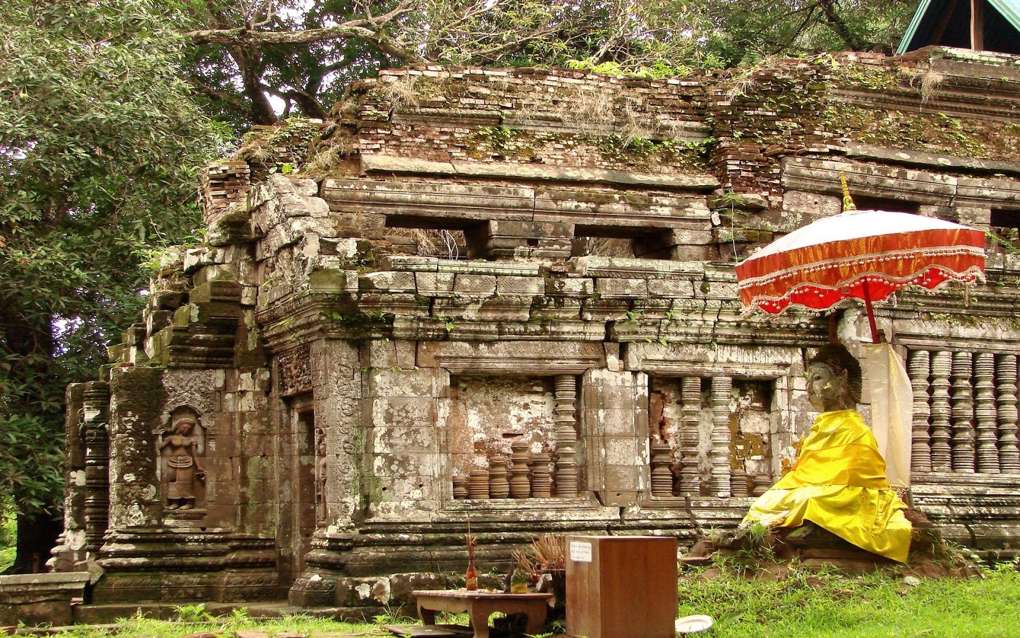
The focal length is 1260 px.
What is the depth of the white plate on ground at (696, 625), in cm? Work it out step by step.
Edges: (675, 625), (714, 622)
True span ≈ 26.5 cm
Span in the image = √((714 - 675)² + (625 - 622)²) = 39 px
Distance = focal length × true span / span in the image = 1260 × 26.5 / 39 = 856.2 cm
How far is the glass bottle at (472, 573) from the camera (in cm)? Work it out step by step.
Edges: (471, 559), (471, 590)
True span ≈ 22.1 cm
Span in the image = 590 - 559 = 31 px
Distance = focal length × true span / span in the image = 1260 × 22.1 / 31 = 898.3 cm
